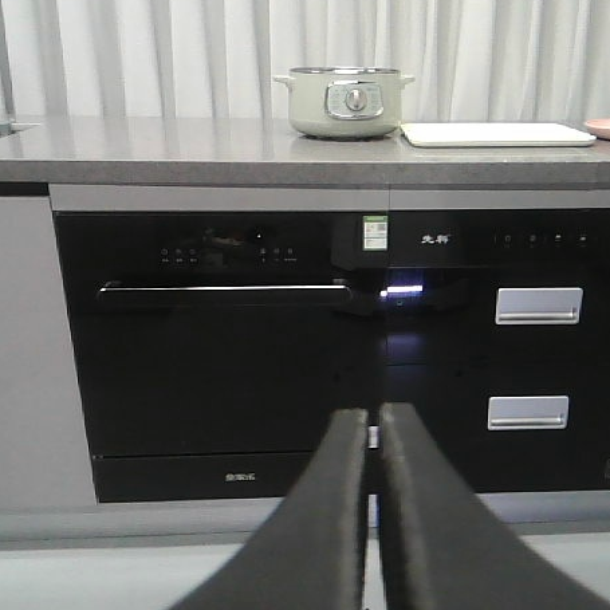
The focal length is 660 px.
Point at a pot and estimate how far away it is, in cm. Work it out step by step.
Pixel: (334, 101)
Edge pixels: (343, 67), (343, 138)
Span in pixels = 138 − 67 = 71 px
Physical span ≈ 13.4 cm
Distance from the camera = focal length × physical span ÷ span in pixels = 660 × 13.4 ÷ 71 = 124.6 cm
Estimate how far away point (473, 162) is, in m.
1.113
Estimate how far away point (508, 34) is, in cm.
168.1
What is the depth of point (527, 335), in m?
1.235
